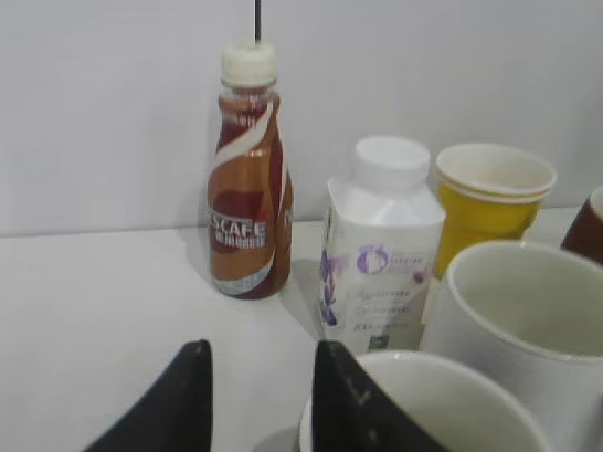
the brown coffee bottle located at (251,193) width (millimetres): 46
max dimension of the brown coffee bottle located at (251,193) (millimetres): 160
more distant: the brown coffee bottle located at (251,193) or the white bottle located at (383,223): brown coffee bottle
the yellow paper cup depth estimate (millimetres): 341
3D distance between the white bottle located at (383,223) and the brown coffee bottle located at (251,193) (millimetres): 88
